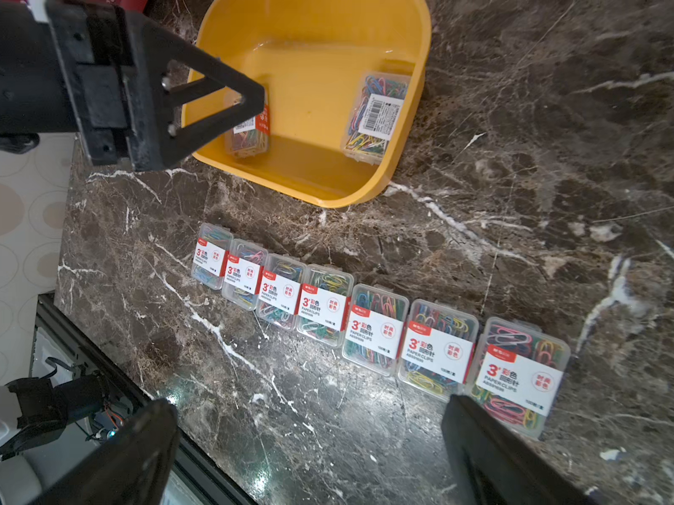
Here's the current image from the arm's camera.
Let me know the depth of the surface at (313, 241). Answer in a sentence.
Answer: The camera sees the surface at (313, 241) at a depth of 31.2 centimeters.
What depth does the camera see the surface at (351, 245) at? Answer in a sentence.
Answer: The surface at (351, 245) appears at a camera distance of 29.5 centimeters.
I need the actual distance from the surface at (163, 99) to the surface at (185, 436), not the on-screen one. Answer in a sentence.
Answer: The distance from the surface at (163, 99) to the surface at (185, 436) is 44.4 centimeters.
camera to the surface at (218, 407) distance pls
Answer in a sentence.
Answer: The surface at (218, 407) lies at roughly 37.1 centimeters from the camera.
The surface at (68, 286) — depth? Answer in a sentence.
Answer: The range from the camera to the surface at (68, 286) is 53.4 centimeters.
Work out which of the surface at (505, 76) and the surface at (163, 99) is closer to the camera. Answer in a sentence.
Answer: Between the surface at (505, 76) and the surface at (163, 99), the one that comes first in depth is the surface at (163, 99).
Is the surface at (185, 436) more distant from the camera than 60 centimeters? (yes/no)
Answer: No.
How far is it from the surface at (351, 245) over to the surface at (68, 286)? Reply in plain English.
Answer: Straight-line distance, the surface at (351, 245) to the surface at (68, 286): 62.4 centimeters.
